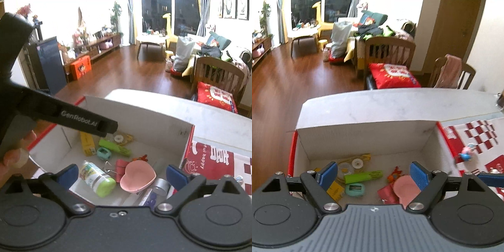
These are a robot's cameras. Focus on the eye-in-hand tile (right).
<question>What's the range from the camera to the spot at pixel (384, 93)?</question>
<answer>0.502 m</answer>
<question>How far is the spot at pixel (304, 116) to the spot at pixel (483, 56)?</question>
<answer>1.349 m</answer>
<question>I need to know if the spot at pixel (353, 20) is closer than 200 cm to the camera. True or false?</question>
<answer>false</answer>
